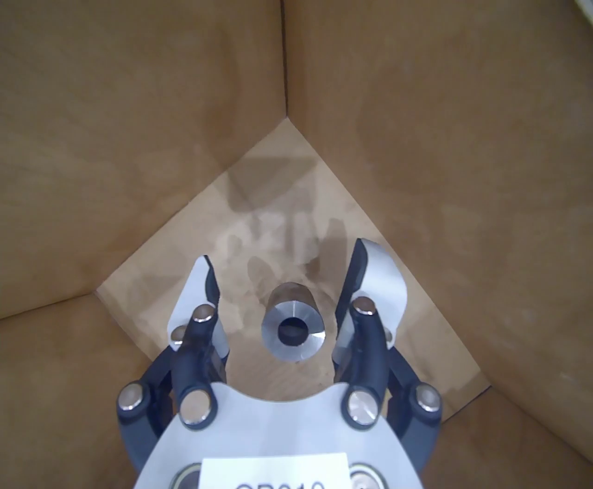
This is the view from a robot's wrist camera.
From the camera's point of view, is the spot at pixel x=249, y=53 more than 6cm away? (Y/N)
Answer:
Y
From the camera's point of view, is the spot at pixel x=334, y=119 more than 5cm away? (Y/N)
Answer:
Y
From the camera's point of view, is the spot at pixel x=507, y=225 more than 15cm away? (Y/N)
Answer:
N
From the camera's point of view, is the spot at pixel x=144, y=430 more than 4cm away? (Y/N)
Answer:
Y
From the camera's point of view, is the spot at pixel x=322, y=132 more than 20cm away? (Y/N)
Answer:
N
From the camera's point of view, is the spot at pixel x=76, y=178 more than 20cm away? (Y/N)
Answer:
N
At what distance from the camera does the spot at pixel x=181, y=31 appear, in centimeters?
Answer:
approximately 6.5cm
